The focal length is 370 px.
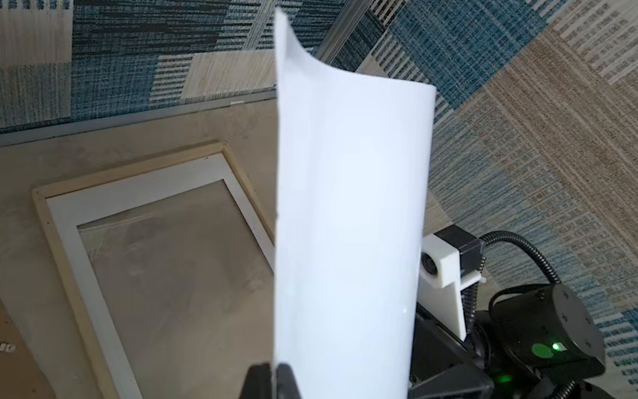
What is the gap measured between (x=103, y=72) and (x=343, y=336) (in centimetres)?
59.1

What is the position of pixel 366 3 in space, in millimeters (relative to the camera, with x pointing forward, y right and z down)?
(784, 95, -394)

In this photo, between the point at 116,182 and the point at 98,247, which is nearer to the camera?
the point at 98,247

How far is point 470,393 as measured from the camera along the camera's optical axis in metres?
0.30

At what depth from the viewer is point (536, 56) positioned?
638 mm

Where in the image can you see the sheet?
[351, 227]

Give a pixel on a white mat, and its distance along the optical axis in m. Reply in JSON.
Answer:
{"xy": [104, 221], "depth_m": 0.516}

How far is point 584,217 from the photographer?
2.183 feet

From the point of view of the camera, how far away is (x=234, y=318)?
56.0 cm

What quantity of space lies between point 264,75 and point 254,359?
56.9cm

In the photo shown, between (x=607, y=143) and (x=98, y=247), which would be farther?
(x=607, y=143)

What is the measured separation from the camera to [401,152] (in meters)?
0.15

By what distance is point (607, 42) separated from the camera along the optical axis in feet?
1.90

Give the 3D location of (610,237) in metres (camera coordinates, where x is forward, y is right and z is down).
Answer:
(0.651, 0.448, 0.051)

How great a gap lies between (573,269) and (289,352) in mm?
728

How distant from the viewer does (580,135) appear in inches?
25.01

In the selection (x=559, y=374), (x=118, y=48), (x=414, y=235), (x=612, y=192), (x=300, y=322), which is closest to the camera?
(x=300, y=322)

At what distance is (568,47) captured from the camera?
0.61 meters

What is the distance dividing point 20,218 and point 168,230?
7.87 inches
